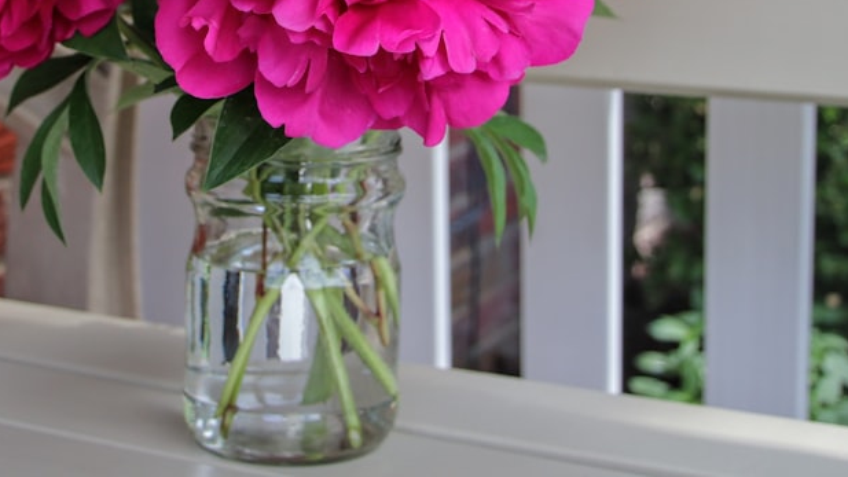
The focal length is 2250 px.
what depth is the glass mason jar at (294, 304) at
98.9 cm
Is the white vertical baluster at (757, 256) located more distant from the camera compared to the green flower stem at (337, 360)? (yes/no)
yes
Depth to the spot at (793, 265), please.
125.9 cm
Verify: the spot at (7, 2) has smaller depth from the camera than the spot at (553, 206). (yes/no)
yes
Checking: how far is the spot at (432, 6) from my camera right now?
83.1 cm
how far between the green flower stem at (337, 360) and the glass mason jar at (294, 304)
3.1 cm
how far the spot at (7, 2) from the white vertical baluster at (757, 256)
53.9 cm
what is distance between the spot at (553, 206) and the spot at (793, 265)
14.3 cm
